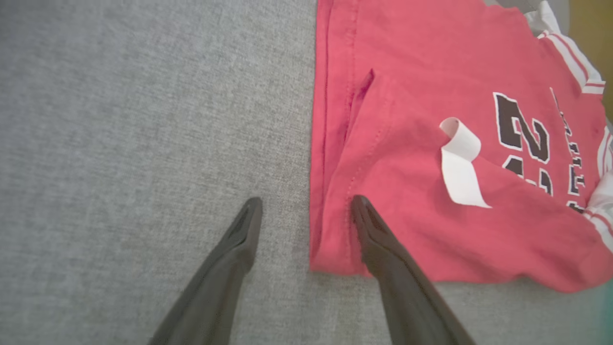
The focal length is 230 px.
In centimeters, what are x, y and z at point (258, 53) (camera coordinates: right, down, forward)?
(-2.2, -6.0, 10.7)

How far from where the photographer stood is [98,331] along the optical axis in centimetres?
7.6

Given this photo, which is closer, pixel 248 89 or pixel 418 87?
pixel 248 89

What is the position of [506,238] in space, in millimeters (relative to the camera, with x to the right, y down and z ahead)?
(131, 37, 148)

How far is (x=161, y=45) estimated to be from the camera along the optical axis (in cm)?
9.2

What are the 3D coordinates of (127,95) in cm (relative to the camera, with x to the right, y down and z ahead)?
(-6.8, -3.3, 8.6)

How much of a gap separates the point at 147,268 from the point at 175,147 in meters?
0.046

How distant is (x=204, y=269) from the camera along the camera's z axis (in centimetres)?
7.0

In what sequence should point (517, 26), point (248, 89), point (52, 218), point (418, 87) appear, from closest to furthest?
1. point (52, 218)
2. point (248, 89)
3. point (418, 87)
4. point (517, 26)

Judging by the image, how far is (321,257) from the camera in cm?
9.9

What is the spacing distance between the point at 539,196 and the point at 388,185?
118 millimetres

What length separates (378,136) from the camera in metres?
0.108

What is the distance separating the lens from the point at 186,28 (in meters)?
0.097

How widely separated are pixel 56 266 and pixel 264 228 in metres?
0.071

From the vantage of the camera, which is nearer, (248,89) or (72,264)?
(72,264)

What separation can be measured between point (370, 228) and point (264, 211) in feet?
0.144

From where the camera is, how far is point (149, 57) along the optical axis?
9.0 centimetres

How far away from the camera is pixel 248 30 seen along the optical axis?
107 mm

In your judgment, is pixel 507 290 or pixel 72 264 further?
pixel 507 290

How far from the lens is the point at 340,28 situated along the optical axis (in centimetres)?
12.3

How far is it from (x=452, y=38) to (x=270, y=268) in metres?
0.198

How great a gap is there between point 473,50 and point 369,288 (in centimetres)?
19.2

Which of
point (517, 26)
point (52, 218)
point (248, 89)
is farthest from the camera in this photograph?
point (517, 26)
